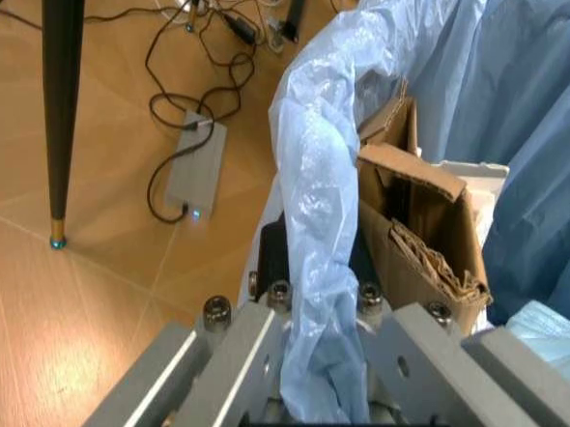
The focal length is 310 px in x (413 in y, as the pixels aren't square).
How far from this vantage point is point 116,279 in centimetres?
76.2

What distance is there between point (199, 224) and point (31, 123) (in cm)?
48.5

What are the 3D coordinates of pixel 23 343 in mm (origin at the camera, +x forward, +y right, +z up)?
(644, -550, -205)

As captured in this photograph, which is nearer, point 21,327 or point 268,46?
point 21,327

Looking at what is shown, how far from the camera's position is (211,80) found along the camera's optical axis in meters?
1.143

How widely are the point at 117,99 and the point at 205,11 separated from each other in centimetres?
51.4

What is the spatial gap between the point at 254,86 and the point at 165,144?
42.2 centimetres

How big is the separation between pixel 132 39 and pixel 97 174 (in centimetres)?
43.4

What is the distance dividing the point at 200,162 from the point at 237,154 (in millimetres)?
157

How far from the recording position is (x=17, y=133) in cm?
79.9

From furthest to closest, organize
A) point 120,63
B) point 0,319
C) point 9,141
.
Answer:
point 120,63 > point 9,141 > point 0,319

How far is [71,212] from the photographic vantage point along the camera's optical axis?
2.566ft

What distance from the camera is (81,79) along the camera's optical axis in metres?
0.932

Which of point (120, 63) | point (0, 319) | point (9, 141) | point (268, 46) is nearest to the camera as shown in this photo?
point (0, 319)

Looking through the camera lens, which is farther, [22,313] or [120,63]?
[120,63]

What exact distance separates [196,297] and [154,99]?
0.518m

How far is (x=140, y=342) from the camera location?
2.397ft

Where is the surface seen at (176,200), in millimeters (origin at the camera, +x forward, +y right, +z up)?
(867, -302, 27)

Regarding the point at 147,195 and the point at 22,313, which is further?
the point at 147,195

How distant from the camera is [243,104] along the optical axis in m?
1.162

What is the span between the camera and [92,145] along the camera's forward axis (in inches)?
34.19

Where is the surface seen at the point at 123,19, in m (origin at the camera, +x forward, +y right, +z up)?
(1.083, -0.566, 0.508)

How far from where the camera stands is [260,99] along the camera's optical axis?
3.971 ft
